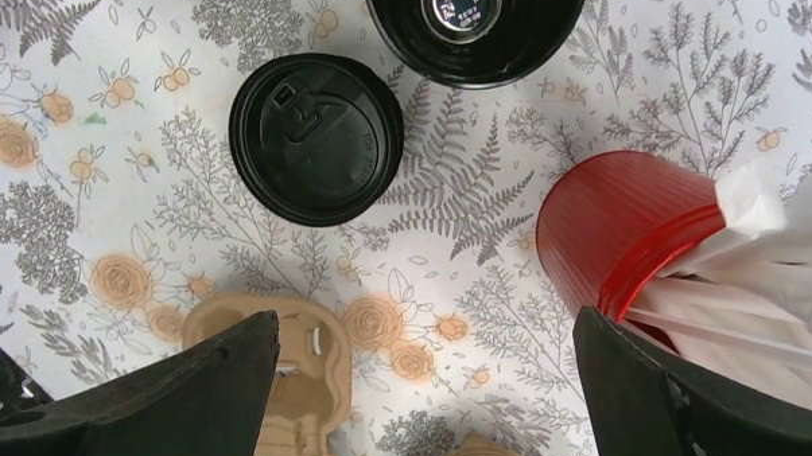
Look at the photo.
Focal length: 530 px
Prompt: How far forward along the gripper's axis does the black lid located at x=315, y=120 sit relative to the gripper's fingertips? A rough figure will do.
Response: Something like 6 inches.

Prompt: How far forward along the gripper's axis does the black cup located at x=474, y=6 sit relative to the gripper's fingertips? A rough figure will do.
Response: Something like 8 inches.

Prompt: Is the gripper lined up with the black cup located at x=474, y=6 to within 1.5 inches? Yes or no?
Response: yes

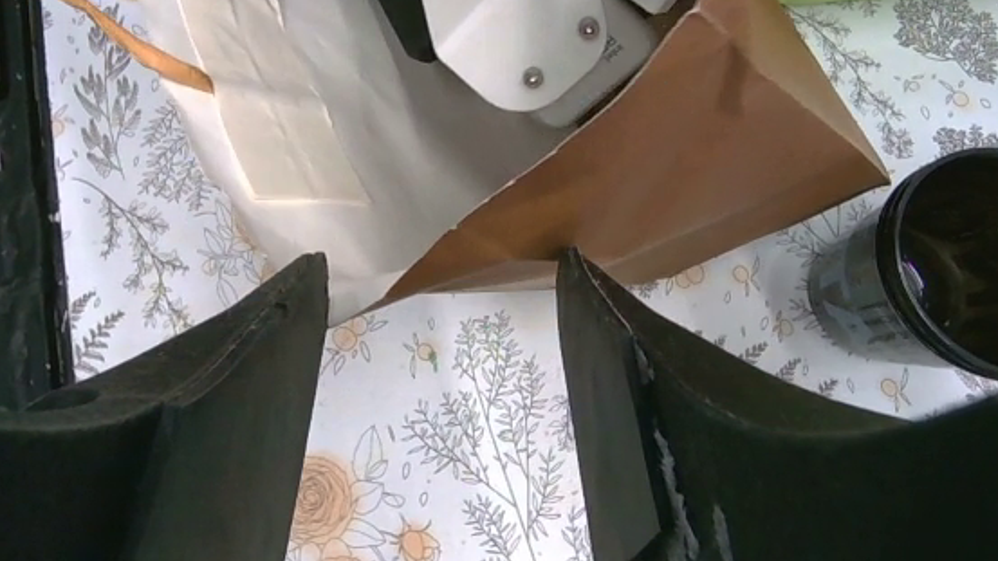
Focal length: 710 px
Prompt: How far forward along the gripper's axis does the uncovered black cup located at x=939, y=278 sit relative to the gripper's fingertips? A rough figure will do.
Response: Something like 4 inches.

